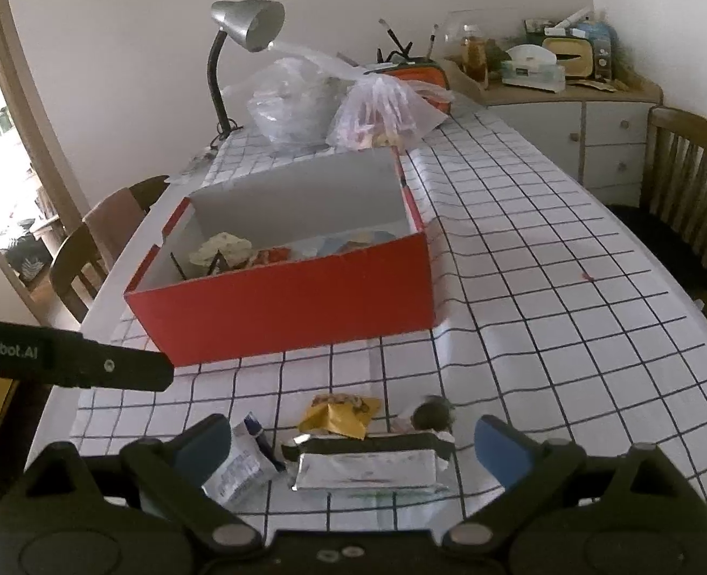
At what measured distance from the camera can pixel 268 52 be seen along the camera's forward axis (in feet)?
3.316

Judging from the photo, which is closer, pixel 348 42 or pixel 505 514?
pixel 505 514

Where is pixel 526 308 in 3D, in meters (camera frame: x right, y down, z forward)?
(0.166, 0.017, 0.361)

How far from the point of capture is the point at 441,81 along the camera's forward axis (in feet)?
2.344

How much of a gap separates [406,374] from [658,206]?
3.622 feet

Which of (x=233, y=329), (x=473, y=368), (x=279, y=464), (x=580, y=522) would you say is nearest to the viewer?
(x=580, y=522)

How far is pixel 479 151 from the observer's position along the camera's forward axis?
665 millimetres

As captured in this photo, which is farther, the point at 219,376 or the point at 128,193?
the point at 128,193

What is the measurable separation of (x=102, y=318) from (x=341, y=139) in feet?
1.755

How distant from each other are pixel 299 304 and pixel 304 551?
11.45 inches

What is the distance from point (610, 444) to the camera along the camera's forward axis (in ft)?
0.776

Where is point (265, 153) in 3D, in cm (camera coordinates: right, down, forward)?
(-20.5, -31.8, 89.7)

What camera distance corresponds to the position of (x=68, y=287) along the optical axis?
72.9cm

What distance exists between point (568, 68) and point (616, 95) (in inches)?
6.46

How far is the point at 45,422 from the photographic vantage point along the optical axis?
0.368 metres

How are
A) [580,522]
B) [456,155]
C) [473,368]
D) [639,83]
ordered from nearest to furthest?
[580,522], [473,368], [456,155], [639,83]

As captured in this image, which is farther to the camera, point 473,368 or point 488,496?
point 473,368

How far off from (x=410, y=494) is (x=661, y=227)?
113.3 cm

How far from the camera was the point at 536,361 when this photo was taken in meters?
0.311

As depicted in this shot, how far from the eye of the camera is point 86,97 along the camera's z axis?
0.969 m

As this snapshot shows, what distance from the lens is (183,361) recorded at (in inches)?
15.20

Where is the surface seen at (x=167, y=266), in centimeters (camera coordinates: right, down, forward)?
(-20.6, -2.6, 41.2)

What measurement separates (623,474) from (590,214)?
49.2 centimetres
